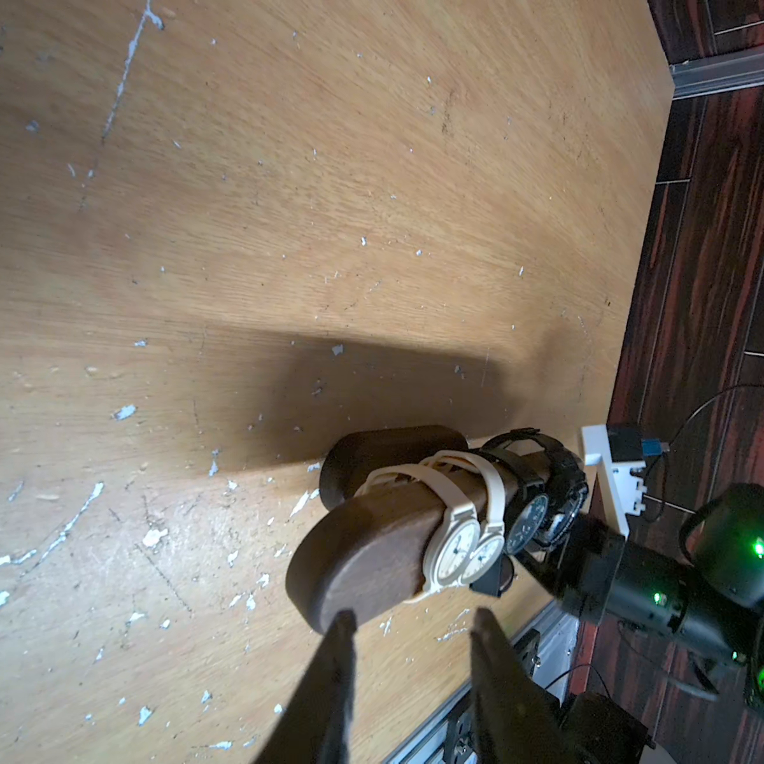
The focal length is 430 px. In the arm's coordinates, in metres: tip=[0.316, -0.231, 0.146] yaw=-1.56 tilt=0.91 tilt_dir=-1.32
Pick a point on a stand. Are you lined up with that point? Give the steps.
Stand: pixel (361, 568)
Where the gripper would land, going straight down: (155, 460)
Error right in the image ≈ 0.032 m
Error up in the image ≈ -0.026 m
Image right, in the arm's axes = (cos(yaw), sin(yaw)) = (cos(-1.56), sin(-1.56)) = (0.011, -1.000)
Image up, in the arm's axes = (-sin(yaw), cos(yaw)) = (1.000, 0.011)
Move = error right × image right + error up × image up = 0.032 × (0.011, -1.000) + (-0.026) × (1.000, 0.011) = (-0.026, -0.032) m
New position = tip + move = (0.316, -0.231) + (-0.026, -0.032) = (0.290, -0.263) m
Length of the move = √((-0.026)² + (-0.032)²) = 0.041 m
Lined up (within 0.02 m)? 0.041 ≥ 0.02, so no
